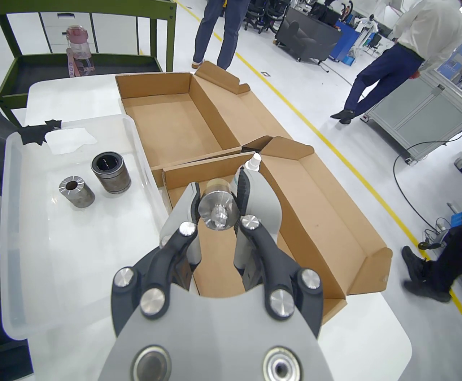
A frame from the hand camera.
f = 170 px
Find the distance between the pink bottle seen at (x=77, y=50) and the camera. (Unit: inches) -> ~26.1in
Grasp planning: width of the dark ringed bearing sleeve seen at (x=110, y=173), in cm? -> ~5.2cm
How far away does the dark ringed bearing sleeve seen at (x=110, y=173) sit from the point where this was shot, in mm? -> ~288mm
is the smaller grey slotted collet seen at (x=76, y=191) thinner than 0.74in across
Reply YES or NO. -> NO
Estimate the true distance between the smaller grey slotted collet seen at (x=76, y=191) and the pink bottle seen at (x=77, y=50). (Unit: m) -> ~0.773m
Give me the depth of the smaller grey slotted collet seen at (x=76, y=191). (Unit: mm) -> ~279mm
